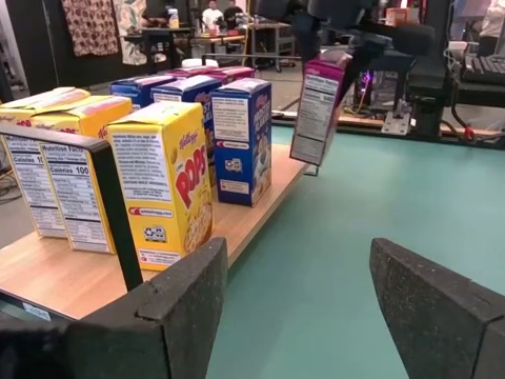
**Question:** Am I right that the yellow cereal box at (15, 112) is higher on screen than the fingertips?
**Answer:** yes

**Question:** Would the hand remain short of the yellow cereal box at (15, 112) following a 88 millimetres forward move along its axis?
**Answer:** yes

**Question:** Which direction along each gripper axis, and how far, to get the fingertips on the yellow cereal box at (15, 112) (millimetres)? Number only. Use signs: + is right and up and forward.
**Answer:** -209, 25, 172

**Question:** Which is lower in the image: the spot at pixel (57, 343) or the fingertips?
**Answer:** the spot at pixel (57, 343)

